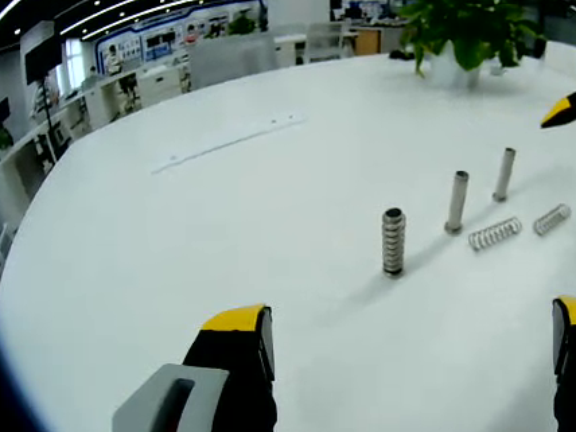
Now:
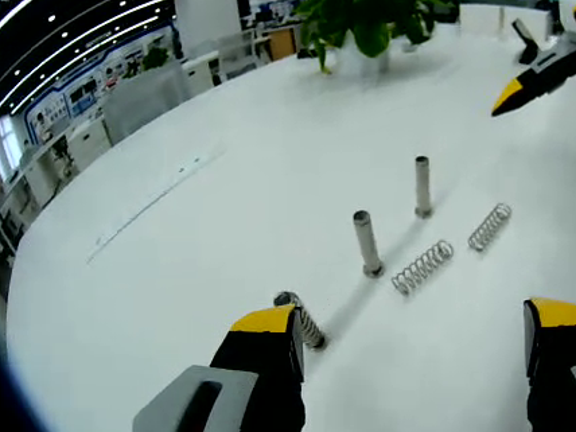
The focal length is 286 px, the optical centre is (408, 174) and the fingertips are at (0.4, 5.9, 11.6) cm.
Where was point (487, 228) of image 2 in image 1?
[549, 220]
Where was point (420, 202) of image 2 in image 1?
[499, 188]
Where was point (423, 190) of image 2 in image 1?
[504, 178]
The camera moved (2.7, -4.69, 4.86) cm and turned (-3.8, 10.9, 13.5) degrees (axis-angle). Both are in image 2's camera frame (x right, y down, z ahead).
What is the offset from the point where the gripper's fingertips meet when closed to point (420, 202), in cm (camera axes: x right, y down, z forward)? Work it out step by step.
Same point in image 1: (499, 188)
Lens distortion: small
Corrected for the turn = (499, 188) rotated by (3.8, -10.9, -13.5) degrees = (441, 154)
Shift in y = 154 − 202 = -48 px
Pixels from centre = 154 − 174 = -20 px
Depth = (focal length × move down − pixels from centre × move ahead) / shift = (286 × (-4.69) − (-20) × 4.86) / (-48) = (-1341.34 − (-97.2)) / (-48) = -1244.14 / (-48) = 25.9 cm
Right of the camera = (x − centre x) × depth / focal length = (420 − 408) × 25.9 / 286 = 1.1 cm
Down from the camera = (y − centre y) × depth / focal length = (202 − 174) × 25.9 / 286 = 2.5 cm
From the fingertips = (right, down, depth) − fingertips = (1.1, 2.5, 25.9) − (0.4, 5.9, 11.6) = (0.7, -3.4, 14.3) cm
Would the fingertips close on that exact spot? no
